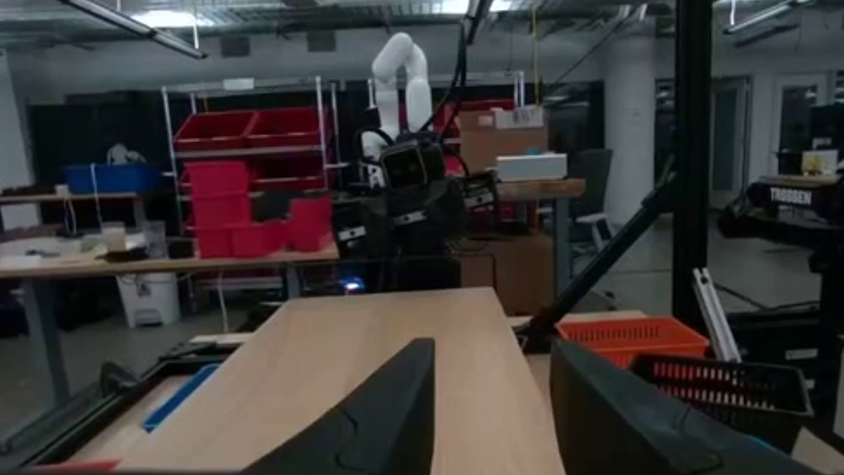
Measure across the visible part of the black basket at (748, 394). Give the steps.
True size ≈ 15.0 cm
Edge pixels: (672, 355), (808, 418)
Size in the image = √((808 − 672)² + (418 − 355)²) = 150 px
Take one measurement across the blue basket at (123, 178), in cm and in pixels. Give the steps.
True size ≈ 66.7 cm
Edge pixels: (68, 180), (159, 177)
Size in the image = √((159 − 68)² + (180 − 177)²) = 91 px
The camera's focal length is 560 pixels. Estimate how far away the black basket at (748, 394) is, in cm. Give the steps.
Depth = focal length × true size / size in the image = 560 × 15.0 / 150 = 56.0 cm
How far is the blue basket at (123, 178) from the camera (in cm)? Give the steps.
Depth = focal length × true size / size in the image = 560 × 66.7 / 91 = 410.5 cm
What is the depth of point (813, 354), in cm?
79.7
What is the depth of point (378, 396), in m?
0.079
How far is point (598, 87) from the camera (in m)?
5.129
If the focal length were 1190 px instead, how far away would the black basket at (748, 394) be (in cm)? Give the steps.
Depth = focal length × true size / size in the image = 1190 × 15.0 / 150 = 119.0 cm
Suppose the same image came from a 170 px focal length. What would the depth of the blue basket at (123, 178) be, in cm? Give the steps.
Depth = focal length × true size / size in the image = 170 × 66.7 / 91 = 124.6 cm
